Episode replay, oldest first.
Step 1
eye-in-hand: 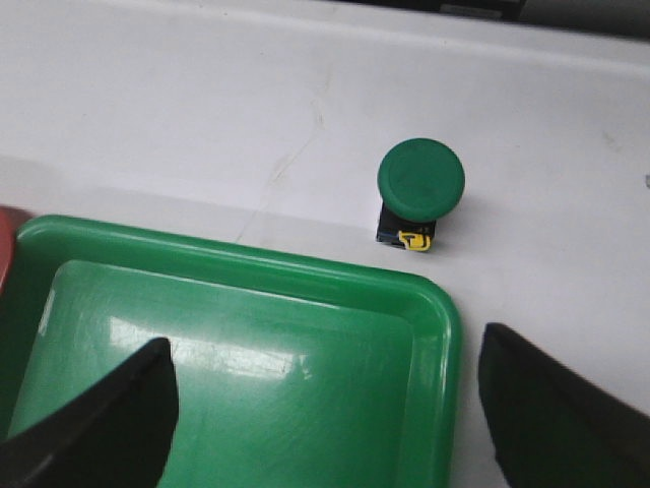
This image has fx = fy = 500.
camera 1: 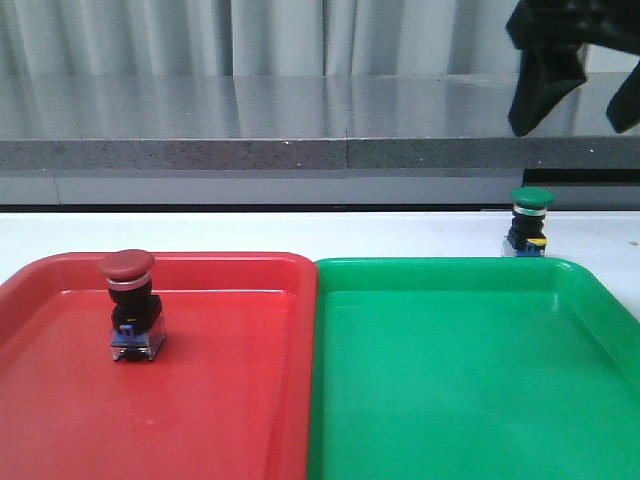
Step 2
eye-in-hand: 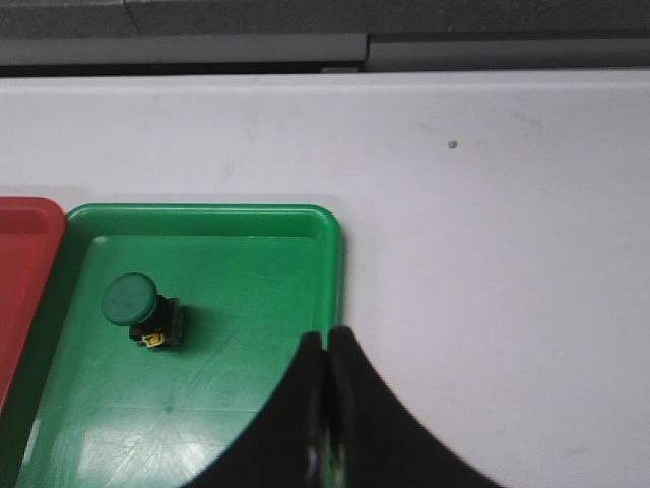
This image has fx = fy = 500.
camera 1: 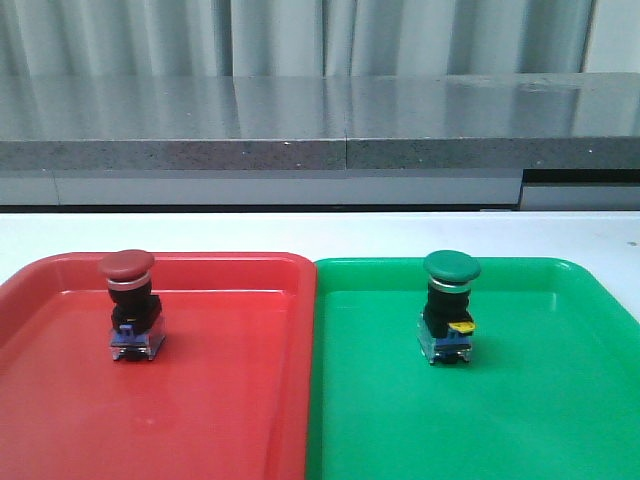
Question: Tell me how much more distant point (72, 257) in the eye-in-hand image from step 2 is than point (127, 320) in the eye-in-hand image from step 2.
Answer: About 9.9 cm

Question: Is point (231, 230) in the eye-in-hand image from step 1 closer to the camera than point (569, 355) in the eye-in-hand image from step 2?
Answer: Yes

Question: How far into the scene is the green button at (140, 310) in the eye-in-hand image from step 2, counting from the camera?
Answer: About 34.2 cm

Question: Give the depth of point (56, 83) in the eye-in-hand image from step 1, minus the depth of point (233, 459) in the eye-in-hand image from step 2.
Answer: 26.8 cm

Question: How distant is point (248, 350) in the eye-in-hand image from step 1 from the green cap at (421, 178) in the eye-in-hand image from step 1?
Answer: About 13.9 cm

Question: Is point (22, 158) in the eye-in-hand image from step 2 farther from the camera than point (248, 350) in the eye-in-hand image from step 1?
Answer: Yes

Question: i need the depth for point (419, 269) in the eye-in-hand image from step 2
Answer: About 42.7 cm

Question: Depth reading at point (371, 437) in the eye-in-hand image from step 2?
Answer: About 7.1 cm

